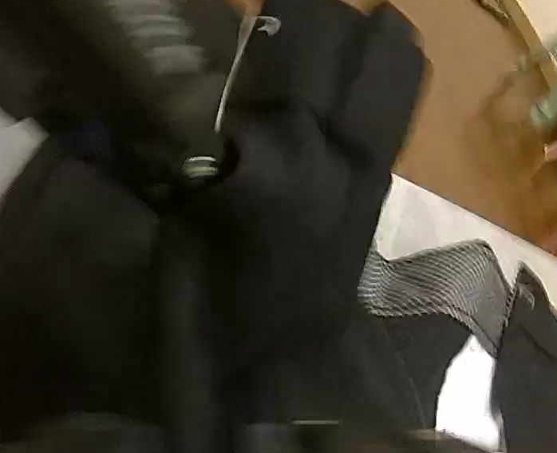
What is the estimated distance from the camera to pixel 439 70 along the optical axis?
5.669 feet

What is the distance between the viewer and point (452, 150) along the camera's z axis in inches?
58.37

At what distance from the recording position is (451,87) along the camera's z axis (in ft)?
5.587

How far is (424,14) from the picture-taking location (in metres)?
1.948

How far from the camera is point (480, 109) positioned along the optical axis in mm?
1748

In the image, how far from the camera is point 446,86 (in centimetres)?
168.5

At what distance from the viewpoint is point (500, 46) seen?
2.272 metres

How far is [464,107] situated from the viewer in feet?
5.531

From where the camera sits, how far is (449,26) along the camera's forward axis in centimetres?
202.7
